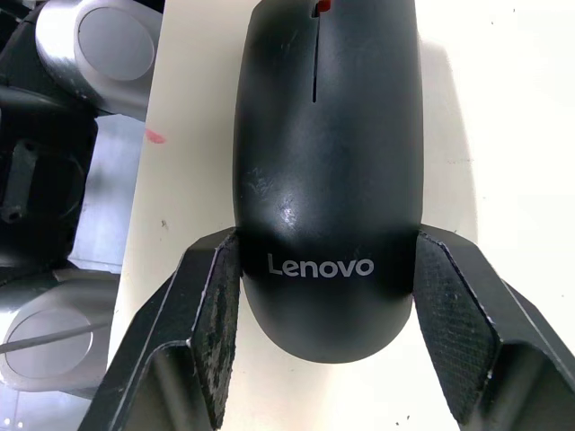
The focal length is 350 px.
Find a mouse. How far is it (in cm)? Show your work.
Location: (328, 134)
Endpoints: (234, 181), (422, 181)
Size in pixels = 422 - 234 = 188 px
Physical size ≈ 5.1 cm
Distance from the camera = focal length * physical size / size in pixels = 350 * 5.1 / 188 = 9.5 cm
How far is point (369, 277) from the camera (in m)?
0.086
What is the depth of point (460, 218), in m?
0.125
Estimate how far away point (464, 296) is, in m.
0.065
